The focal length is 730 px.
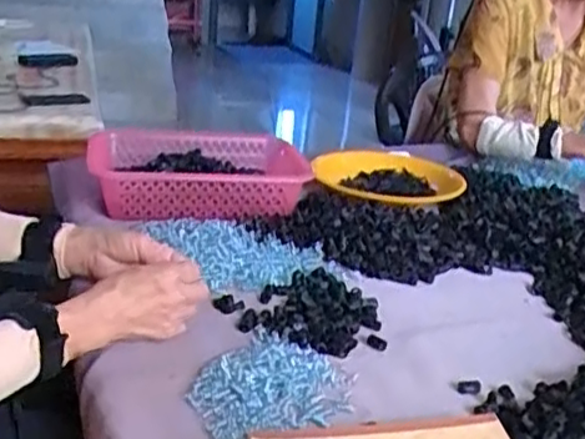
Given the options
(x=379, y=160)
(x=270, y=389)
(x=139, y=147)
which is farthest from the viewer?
(x=379, y=160)

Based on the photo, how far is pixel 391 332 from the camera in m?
0.762

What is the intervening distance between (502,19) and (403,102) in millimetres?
407

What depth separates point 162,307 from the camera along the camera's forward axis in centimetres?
67.0

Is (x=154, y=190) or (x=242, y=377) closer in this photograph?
(x=242, y=377)

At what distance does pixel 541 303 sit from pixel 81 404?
0.537 meters

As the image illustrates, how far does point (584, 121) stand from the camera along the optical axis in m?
1.468

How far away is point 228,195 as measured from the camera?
0.951m

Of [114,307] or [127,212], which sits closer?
[114,307]

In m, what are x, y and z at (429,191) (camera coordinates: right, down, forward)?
(0.211, -0.043, 1.134)

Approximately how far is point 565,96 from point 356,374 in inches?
37.13

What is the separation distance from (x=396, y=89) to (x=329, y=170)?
0.520 m

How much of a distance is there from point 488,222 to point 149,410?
589 millimetres

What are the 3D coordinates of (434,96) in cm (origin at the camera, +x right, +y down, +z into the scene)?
(28.4, -24.6, 146.9)

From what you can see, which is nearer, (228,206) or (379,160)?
(228,206)

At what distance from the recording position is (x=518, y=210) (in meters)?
1.048

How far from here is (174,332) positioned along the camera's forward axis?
0.686 meters

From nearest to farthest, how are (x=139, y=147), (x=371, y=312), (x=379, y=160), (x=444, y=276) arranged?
(x=371, y=312), (x=444, y=276), (x=139, y=147), (x=379, y=160)

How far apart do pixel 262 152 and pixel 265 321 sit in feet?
1.385

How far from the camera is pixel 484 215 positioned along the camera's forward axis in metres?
1.039

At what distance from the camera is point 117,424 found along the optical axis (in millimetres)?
593

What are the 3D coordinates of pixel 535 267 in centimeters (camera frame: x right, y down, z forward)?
(30.6, 6.0, 93.0)

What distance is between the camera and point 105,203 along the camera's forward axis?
956mm
